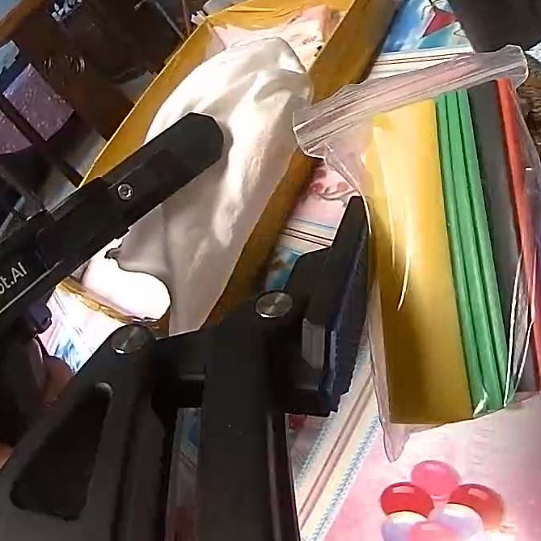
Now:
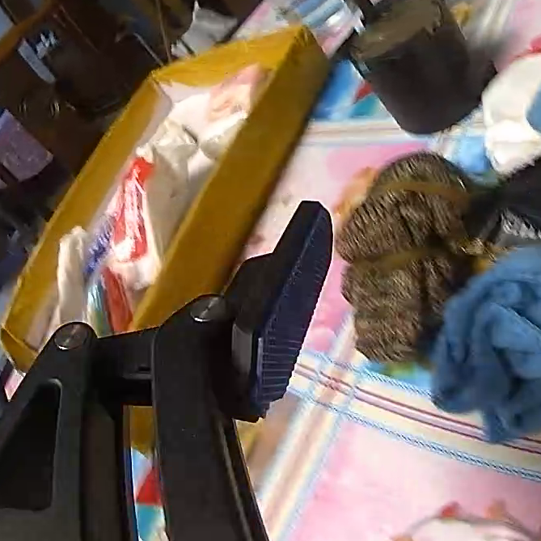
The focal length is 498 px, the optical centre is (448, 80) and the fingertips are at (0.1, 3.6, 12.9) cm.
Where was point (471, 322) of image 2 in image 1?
out of view
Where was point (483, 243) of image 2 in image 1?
out of view
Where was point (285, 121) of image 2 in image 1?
[357, 51]
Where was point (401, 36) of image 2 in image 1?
out of view
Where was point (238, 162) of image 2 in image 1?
[315, 83]
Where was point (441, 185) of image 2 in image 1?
[535, 77]
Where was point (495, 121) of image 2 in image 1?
out of view
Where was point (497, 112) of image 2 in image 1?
out of view
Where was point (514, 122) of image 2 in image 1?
out of view
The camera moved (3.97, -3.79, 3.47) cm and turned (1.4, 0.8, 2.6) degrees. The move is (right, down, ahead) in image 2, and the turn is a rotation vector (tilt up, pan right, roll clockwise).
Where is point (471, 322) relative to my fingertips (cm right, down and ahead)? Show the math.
Same point in image 1: out of view, so can't triangulate
Estimated depth ≈ 13.4 cm
Right of the camera ≈ 0.7 cm
Down from the camera ≈ 7.1 cm
From the fingertips = (right, down, depth) - fingertips = (0.7, 7.1, 13.4) - (0.1, 3.6, 12.9) = (0.6, 3.5, 0.5) cm
Would the fingertips close on that exact spot? no
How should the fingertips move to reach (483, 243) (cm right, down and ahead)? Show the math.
Same point in image 1: out of view, so can't triangulate
Estimated depth ≈ 17.5 cm
Right of the camera ≈ 1.3 cm
Down from the camera ≈ 6.0 cm
From the fingertips = (right, down, depth) - fingertips = (1.3, 6.0, 17.5) - (0.1, 3.6, 12.9) = (1.2, 2.4, 4.6) cm
Would the fingertips close on that exact spot? no
